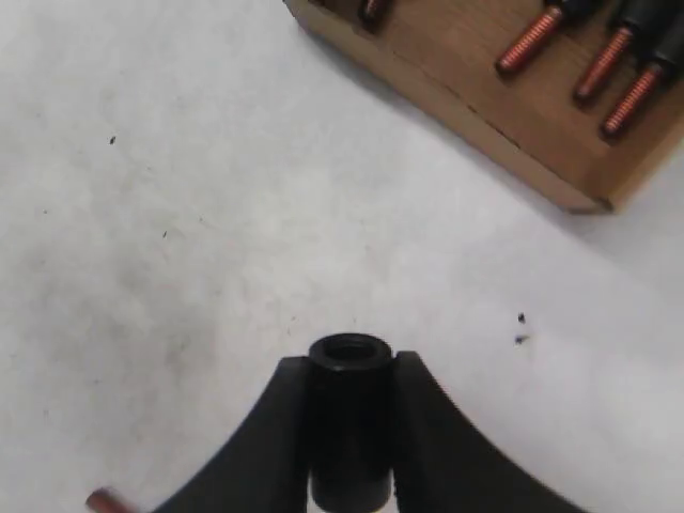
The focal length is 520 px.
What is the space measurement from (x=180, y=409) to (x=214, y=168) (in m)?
0.115

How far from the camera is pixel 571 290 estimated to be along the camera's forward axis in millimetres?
219

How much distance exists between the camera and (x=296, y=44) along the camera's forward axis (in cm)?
22.1

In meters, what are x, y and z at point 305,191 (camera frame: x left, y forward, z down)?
(0.018, 0.229, -0.018)

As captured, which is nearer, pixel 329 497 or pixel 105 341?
pixel 329 497

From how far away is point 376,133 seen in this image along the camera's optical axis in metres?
0.222

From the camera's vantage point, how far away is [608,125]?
20.1 centimetres

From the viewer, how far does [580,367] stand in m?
0.221

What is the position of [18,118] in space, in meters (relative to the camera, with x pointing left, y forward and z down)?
(0.150, 0.242, -0.053)

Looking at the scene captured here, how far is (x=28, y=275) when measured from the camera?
25.1cm

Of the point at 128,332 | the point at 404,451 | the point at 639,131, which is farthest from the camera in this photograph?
the point at 128,332

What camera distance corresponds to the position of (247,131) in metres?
0.229

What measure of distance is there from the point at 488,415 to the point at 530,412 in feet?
0.057

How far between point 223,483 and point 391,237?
6.37 inches

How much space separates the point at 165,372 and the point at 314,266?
0.088 m

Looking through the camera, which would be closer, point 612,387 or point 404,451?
point 404,451

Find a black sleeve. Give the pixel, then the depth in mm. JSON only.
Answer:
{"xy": [350, 429], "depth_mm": 101}

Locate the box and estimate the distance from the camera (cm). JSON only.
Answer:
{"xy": [470, 112], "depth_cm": 17.9}

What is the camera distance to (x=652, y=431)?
0.219 meters
